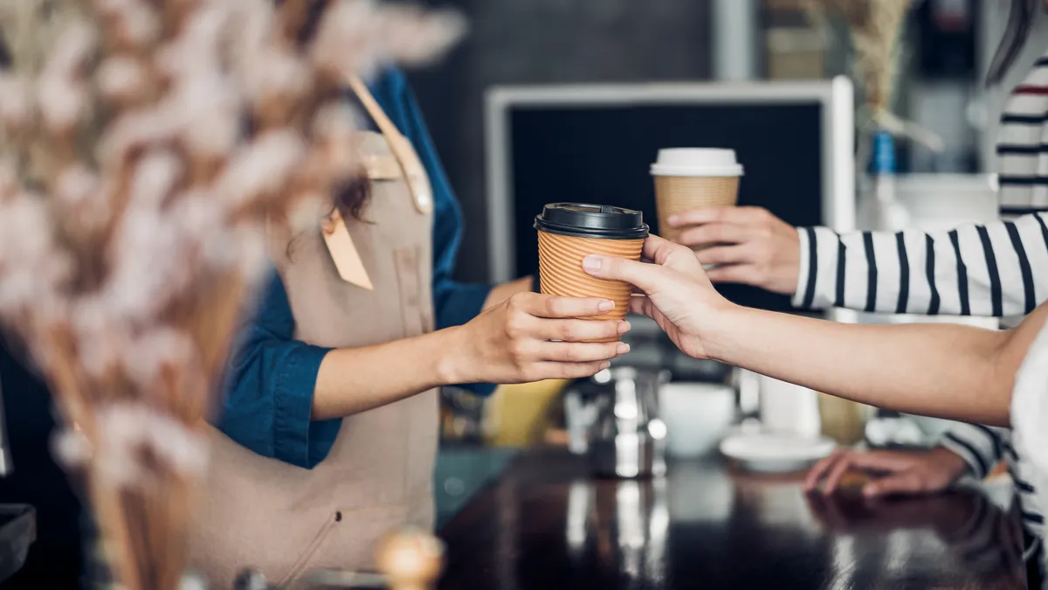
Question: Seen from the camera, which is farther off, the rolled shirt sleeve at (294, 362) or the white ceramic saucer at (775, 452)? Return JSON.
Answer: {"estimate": "white ceramic saucer"}

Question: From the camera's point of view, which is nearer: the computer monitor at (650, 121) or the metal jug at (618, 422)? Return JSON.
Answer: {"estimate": "metal jug"}

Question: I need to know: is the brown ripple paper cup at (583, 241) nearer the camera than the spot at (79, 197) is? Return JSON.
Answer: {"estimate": false}

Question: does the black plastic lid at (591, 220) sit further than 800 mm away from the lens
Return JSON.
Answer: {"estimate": true}

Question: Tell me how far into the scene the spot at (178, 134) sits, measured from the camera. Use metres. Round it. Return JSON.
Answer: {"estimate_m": 0.87}

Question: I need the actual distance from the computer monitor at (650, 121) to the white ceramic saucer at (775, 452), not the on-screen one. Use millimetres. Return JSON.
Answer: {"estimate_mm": 517}

